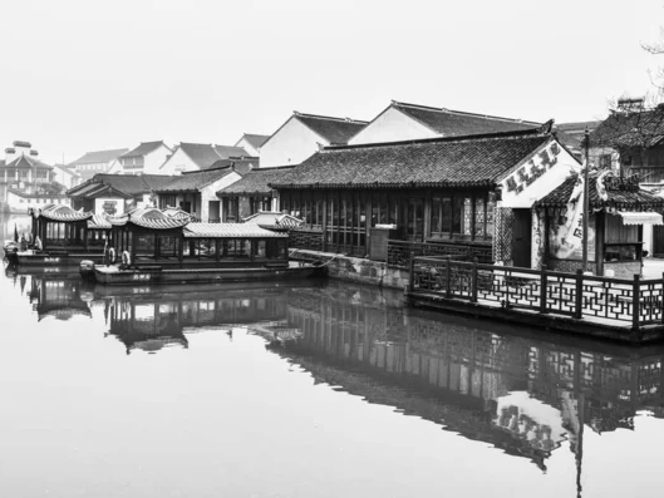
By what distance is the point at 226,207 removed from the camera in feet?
120

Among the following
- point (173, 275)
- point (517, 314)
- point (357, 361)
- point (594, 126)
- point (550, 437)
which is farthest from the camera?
point (594, 126)

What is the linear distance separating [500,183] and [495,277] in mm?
3324

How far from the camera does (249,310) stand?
1721cm

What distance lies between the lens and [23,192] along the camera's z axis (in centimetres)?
7612

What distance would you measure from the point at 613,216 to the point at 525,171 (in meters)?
2.72

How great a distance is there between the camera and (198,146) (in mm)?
62549

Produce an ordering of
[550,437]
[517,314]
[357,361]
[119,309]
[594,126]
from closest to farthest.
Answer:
[550,437] < [357,361] < [517,314] < [119,309] < [594,126]

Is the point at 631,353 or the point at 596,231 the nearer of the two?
the point at 631,353

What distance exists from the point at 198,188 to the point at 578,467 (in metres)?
32.2

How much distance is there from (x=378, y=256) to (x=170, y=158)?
1710 inches

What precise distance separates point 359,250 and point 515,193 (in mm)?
6848

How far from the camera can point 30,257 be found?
26336mm

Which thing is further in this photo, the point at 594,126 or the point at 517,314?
the point at 594,126

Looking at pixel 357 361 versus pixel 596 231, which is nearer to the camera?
pixel 357 361

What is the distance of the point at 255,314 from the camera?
54.7 ft

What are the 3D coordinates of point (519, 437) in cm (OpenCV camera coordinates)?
(213, 214, 799)

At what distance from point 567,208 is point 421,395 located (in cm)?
973

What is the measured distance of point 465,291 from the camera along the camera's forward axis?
54.9 feet

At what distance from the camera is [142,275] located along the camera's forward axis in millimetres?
20779

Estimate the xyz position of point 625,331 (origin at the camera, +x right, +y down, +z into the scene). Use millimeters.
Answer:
(5154, 1454, 12294)

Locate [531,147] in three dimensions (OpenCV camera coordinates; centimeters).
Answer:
(548, -279, 1928)

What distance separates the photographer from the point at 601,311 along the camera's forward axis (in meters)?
13.2
